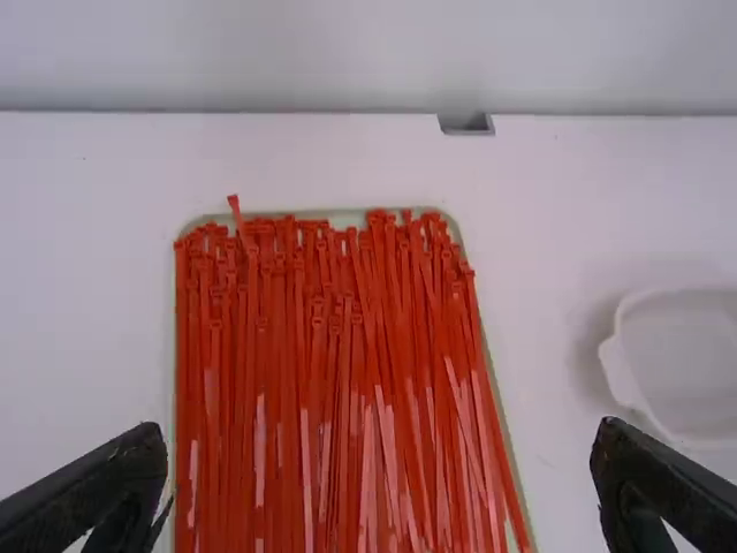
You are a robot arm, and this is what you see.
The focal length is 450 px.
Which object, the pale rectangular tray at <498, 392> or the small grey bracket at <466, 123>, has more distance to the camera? small grey bracket
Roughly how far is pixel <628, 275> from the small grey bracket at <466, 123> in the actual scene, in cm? 24.9
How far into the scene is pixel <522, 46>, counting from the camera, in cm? 47.6
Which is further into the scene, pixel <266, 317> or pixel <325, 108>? pixel <325, 108>
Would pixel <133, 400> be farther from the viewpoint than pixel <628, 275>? No.
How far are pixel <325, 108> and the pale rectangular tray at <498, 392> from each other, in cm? 35.6
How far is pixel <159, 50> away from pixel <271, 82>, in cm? 10.6
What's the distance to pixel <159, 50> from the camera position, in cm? 41.6
